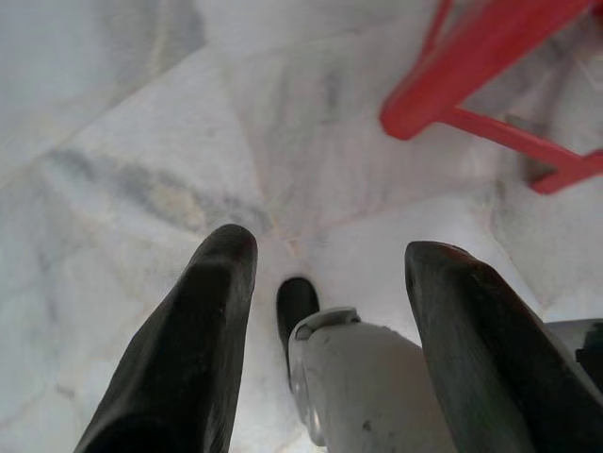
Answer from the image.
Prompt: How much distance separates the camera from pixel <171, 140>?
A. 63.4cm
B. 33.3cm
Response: A

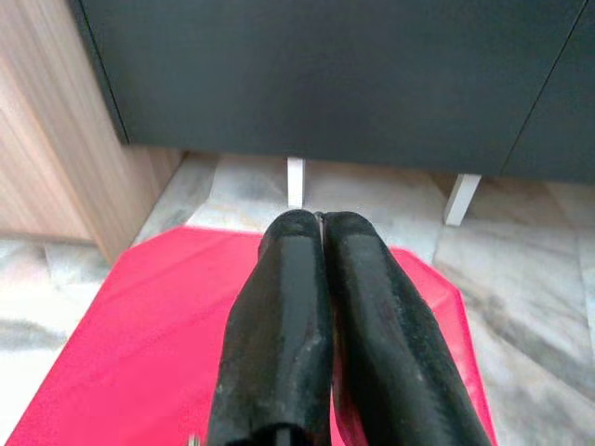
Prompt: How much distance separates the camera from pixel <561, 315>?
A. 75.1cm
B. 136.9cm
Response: A

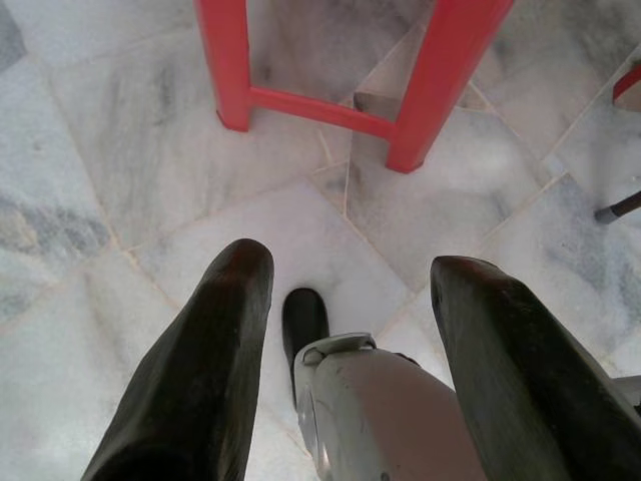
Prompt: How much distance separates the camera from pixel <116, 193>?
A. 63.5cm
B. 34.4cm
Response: A

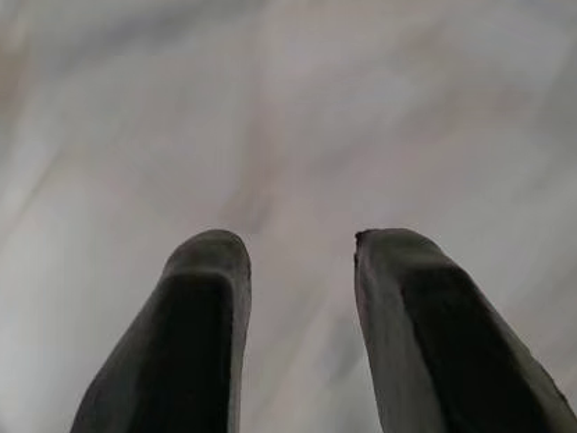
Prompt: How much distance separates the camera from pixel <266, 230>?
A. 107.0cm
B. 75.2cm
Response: B

